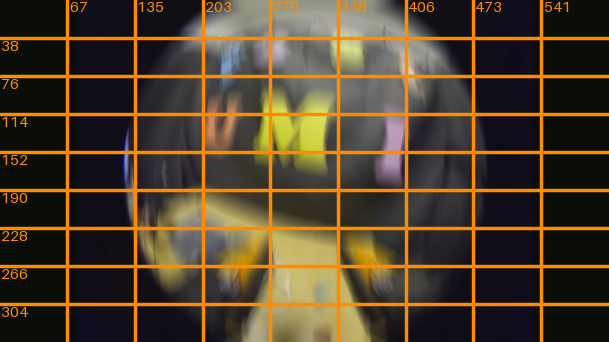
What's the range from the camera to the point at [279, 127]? From the viewpoint of this photo, the point at [279, 127] is 67.4 cm away.
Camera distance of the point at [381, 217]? The point at [381, 217] sits 67.9 cm from the camera.
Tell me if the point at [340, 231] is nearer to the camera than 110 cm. Yes
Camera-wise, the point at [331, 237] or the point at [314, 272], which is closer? Looking at the point at [331, 237] and the point at [314, 272], what sits nearer the lens is the point at [314, 272].
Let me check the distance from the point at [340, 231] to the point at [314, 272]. The distance separating the point at [340, 231] and the point at [314, 272] is roughly 32.9 cm.
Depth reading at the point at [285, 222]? Along the camera's viewing axis, the point at [285, 222] is 77.3 cm out.
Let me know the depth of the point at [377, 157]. The camera sees the point at [377, 157] at a depth of 60.1 cm.
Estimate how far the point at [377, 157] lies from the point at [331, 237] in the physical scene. The distance of the point at [331, 237] from the point at [377, 157] is about 49.1 cm.
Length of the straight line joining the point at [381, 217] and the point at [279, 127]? The estimated distance from the point at [279, 127] to the point at [381, 217] is 72.4 cm.
